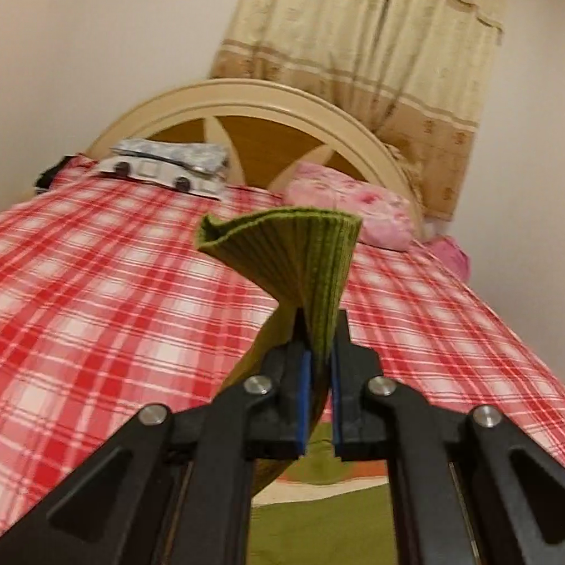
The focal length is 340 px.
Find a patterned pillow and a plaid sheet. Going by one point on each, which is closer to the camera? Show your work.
Patterned pillow: pixel (317, 186), depth ≈ 144.8 cm
Plaid sheet: pixel (79, 308), depth ≈ 46.1 cm
Depths: 46.1 < 144.8
Answer: plaid sheet
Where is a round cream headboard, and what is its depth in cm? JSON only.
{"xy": [212, 100], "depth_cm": 149.1}
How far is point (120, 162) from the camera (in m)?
1.193
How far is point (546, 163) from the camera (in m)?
1.636
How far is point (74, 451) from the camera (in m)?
0.238
